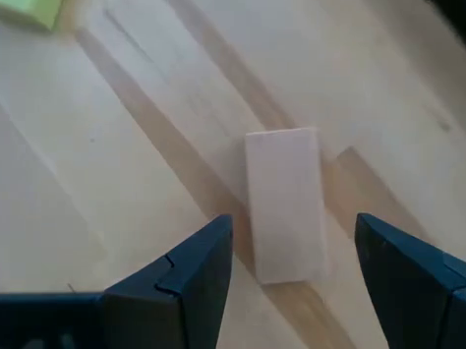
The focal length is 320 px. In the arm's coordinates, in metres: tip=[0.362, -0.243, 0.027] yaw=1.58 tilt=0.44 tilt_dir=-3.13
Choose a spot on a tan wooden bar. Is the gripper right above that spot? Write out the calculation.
Tan wooden bar: at (285, 207)
Where the gripper would land: (291, 220)
Error right in the picture: about -0.003 m
Error up in the picture: about 0.006 m
Picture right, in the arm's axes = (cos(yaw), sin(yaw)) = (cos(1.58), sin(1.58)) = (-0.009, 1.000)
Picture up, in the arm's axes = (-sin(yaw), cos(yaw)) = (-1.000, -0.009)
Move = error right * picture right + error up * picture up = -0.003 * (-0.009, 1.000) + 0.006 * (-1.000, -0.009) = (-0.006, -0.003) m
Target = tip + move = (0.362, -0.243) + (-0.006, -0.003) = (0.356, -0.246) m
Distance to move = sqrt((-0.006)^2 + (-0.003)^2) = 0.007 m
Lined up (within 0.02 m)? 0.007 < 0.02, so yes
